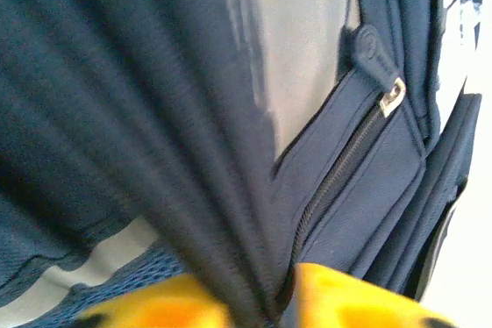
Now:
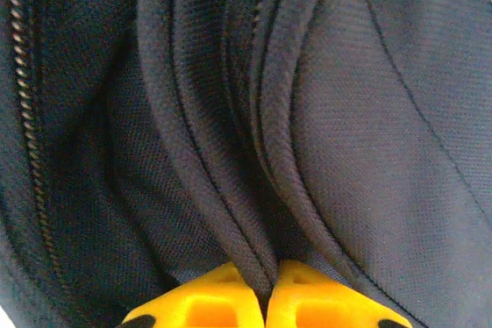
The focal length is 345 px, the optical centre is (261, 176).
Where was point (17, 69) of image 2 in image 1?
out of view
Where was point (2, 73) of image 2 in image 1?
out of view
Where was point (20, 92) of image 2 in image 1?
out of view
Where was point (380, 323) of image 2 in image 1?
on the gripper
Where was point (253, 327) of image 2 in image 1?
on the gripper
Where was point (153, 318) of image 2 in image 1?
on the gripper
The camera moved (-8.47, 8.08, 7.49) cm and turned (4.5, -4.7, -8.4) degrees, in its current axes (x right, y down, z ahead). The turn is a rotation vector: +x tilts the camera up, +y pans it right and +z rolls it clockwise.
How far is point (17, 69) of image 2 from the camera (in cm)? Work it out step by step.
Match in image 1: out of view, so can't triangulate
Depth by eye ≈ 7.1 cm
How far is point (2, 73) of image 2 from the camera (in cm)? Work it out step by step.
Match in image 1: out of view, so can't triangulate
Depth by eye ≈ 6.9 cm
